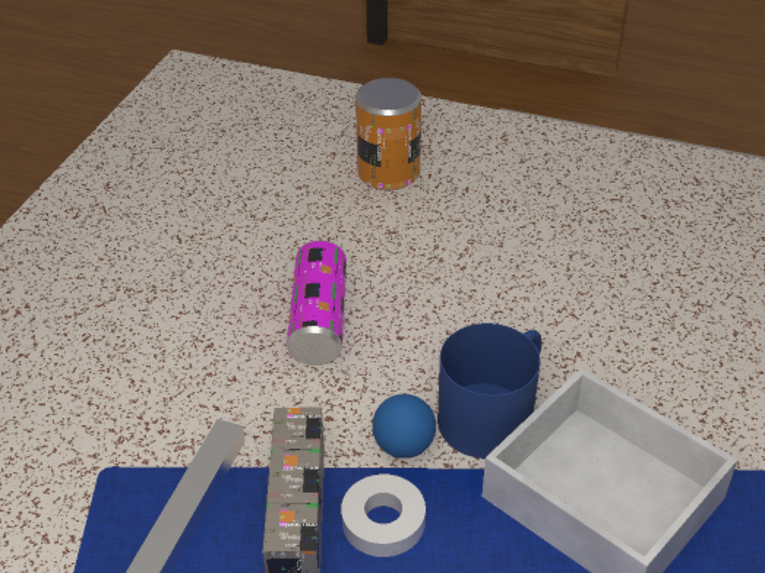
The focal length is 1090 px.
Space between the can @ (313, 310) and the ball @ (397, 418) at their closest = 8.9 centimeters
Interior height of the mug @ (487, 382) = 7.9 centimeters
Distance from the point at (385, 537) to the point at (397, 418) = 10.3 centimeters
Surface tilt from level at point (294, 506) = 0°
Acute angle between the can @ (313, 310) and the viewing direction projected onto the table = 1°
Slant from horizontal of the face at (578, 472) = 0°
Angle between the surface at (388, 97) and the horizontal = 0°
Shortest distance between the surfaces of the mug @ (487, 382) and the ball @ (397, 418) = 0.9 centimeters
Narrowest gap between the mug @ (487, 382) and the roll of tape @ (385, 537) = 6.7 centimeters
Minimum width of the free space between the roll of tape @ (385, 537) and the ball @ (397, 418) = 2.1 centimeters
